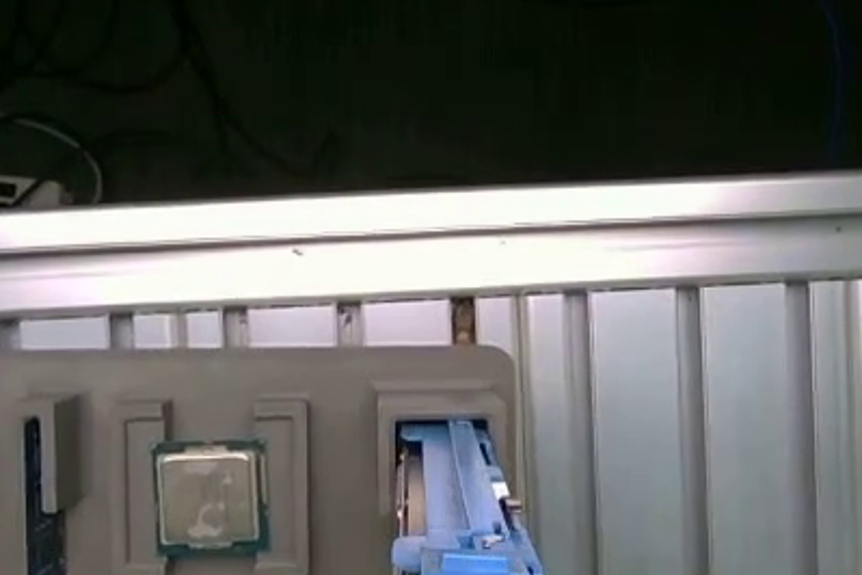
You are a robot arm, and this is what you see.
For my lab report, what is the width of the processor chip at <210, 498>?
3.6 centimeters.

